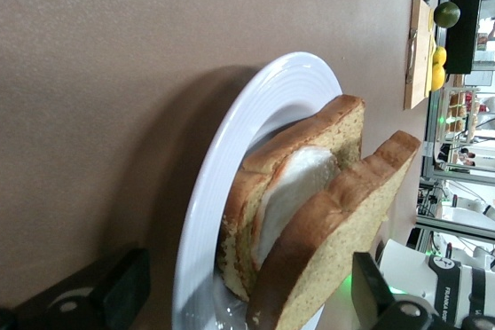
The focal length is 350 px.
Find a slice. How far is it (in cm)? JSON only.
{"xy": [336, 224], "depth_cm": 15.9}
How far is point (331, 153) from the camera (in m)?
0.238
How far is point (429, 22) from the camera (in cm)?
87.7
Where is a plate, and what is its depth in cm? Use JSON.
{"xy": [291, 88], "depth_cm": 19.7}
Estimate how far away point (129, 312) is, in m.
0.129
